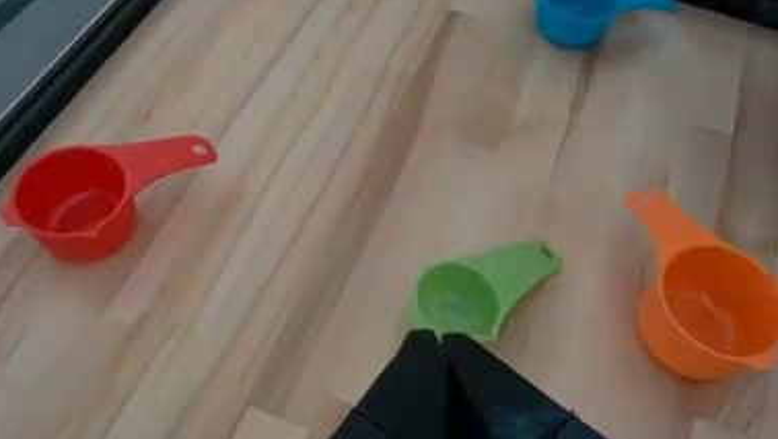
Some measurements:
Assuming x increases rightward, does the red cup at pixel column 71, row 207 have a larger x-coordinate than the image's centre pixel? No
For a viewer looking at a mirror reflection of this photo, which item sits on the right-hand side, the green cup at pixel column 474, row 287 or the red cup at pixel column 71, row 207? The red cup
